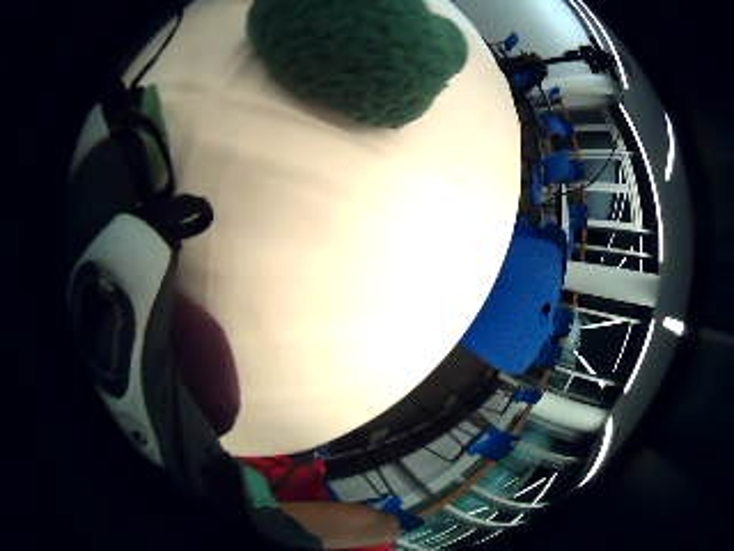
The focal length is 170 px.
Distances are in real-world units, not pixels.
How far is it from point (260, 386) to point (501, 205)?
0.384 meters

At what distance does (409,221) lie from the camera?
5.91 inches

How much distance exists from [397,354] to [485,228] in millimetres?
202

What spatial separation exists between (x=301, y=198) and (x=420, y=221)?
0.345 feet

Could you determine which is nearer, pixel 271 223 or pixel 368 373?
pixel 271 223

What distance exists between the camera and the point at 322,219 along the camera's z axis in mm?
114

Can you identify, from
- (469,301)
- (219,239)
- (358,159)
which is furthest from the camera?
(469,301)

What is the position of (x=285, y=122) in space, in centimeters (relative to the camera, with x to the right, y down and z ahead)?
(-5.9, -9.7, 8.7)

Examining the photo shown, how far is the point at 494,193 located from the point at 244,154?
0.302 metres

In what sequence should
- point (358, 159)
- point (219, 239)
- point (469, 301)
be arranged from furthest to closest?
point (469, 301), point (358, 159), point (219, 239)

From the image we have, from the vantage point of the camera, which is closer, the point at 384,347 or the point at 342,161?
the point at 342,161

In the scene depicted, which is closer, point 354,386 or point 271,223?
point 271,223

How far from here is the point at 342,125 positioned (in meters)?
0.107

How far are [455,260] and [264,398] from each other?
0.786 ft

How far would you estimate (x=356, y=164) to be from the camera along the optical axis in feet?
0.389

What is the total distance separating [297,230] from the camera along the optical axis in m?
0.108

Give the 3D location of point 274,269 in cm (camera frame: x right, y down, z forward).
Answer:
(-6.5, 0.3, 10.5)

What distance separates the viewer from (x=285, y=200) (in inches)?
3.96

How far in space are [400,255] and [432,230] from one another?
0.151ft

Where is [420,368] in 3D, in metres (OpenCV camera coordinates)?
(0.058, 0.125, 0.186)

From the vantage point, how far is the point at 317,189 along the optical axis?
0.358 feet

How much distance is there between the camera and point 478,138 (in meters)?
0.182

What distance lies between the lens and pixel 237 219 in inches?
3.46
